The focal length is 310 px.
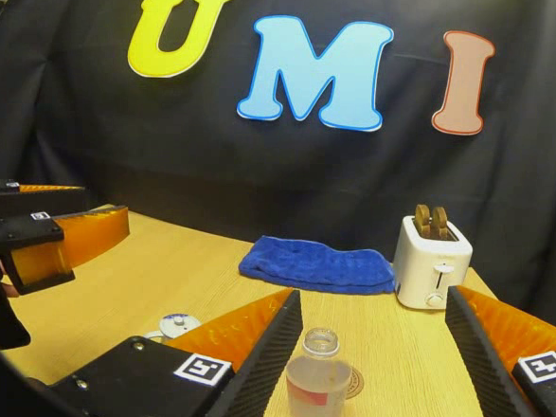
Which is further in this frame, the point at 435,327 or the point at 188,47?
the point at 188,47

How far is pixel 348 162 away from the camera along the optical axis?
658 mm

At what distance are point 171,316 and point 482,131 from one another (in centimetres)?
77.4

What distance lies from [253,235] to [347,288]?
29.9 centimetres

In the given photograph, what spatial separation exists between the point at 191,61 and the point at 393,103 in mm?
534

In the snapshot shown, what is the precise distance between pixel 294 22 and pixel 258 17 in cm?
10.4

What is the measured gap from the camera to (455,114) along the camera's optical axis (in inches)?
22.92

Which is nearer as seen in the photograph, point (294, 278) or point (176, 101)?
point (294, 278)

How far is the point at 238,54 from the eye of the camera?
66.7 cm

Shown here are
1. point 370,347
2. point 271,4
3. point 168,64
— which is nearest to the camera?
point 370,347

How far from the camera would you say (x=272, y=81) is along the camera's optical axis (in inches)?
25.86

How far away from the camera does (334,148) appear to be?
65.6 centimetres

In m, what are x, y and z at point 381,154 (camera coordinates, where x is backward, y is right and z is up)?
(-0.630, 0.227, 0.136)

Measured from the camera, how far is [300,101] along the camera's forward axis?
0.649 meters

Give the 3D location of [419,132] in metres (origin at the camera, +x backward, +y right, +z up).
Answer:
(-0.608, 0.316, 0.195)

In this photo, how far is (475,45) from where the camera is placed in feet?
1.739

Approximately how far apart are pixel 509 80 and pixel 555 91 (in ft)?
0.449

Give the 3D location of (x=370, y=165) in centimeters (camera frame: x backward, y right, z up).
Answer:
(-64.4, 20.6, 10.8)

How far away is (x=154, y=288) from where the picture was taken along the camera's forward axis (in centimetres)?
55.1

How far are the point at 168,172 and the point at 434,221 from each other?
66.5 centimetres

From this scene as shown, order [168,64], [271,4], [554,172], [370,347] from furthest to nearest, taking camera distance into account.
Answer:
[168,64]
[271,4]
[554,172]
[370,347]

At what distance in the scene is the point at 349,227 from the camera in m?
0.704
